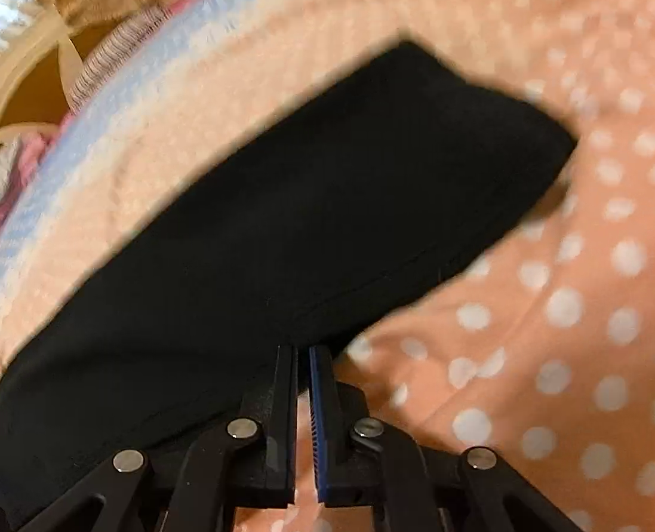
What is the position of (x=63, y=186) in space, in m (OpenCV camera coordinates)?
(-0.416, -0.126, 0.460)

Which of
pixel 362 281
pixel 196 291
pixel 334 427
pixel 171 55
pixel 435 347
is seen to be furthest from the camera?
pixel 171 55

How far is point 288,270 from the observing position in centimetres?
14.2

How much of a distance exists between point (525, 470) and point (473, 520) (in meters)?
0.032

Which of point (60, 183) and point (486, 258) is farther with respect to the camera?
point (60, 183)

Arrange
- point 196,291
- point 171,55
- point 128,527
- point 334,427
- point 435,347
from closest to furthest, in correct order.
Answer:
point 128,527 → point 334,427 → point 435,347 → point 196,291 → point 171,55

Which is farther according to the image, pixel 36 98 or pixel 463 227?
pixel 36 98

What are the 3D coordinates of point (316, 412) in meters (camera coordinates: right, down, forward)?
(-0.002, 0.036, 0.086)

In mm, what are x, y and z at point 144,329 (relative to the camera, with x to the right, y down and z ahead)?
(-88, 31, 160)

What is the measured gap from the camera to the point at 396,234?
12.9cm

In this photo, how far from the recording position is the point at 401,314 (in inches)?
4.66

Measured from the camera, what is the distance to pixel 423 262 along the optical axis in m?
0.122

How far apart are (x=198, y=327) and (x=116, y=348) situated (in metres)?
0.060

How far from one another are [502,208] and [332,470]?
97mm

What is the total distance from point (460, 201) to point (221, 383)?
11.4cm

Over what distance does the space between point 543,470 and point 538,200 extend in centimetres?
8.5

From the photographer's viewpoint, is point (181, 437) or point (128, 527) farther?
point (181, 437)

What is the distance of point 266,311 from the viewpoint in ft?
0.458

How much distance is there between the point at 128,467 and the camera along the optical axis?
59 millimetres

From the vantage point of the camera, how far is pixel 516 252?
0.108 meters

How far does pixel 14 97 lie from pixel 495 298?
2041mm

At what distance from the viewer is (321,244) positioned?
14.0 centimetres

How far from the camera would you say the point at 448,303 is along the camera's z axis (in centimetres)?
11.2
